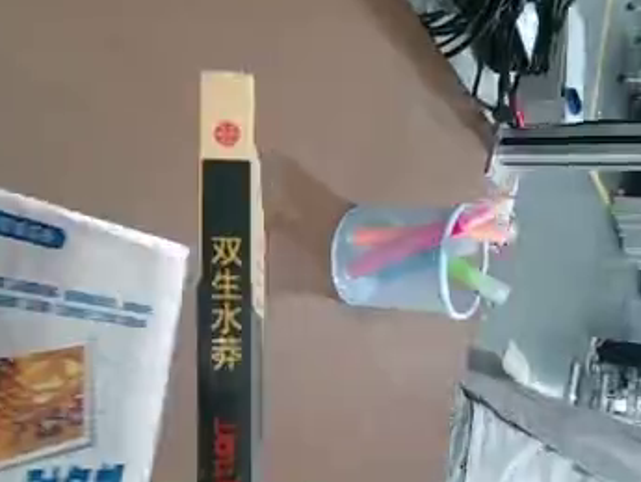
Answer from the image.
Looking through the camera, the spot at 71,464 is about 307 mm away.
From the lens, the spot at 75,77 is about 358 mm away.
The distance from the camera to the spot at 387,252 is 554 mm.
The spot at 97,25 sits 369 mm from the camera.
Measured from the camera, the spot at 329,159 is 566 mm away.
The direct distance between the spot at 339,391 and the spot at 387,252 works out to 129 mm.
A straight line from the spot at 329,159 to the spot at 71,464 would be 327 mm long.
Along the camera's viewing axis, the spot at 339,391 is 597 mm out.
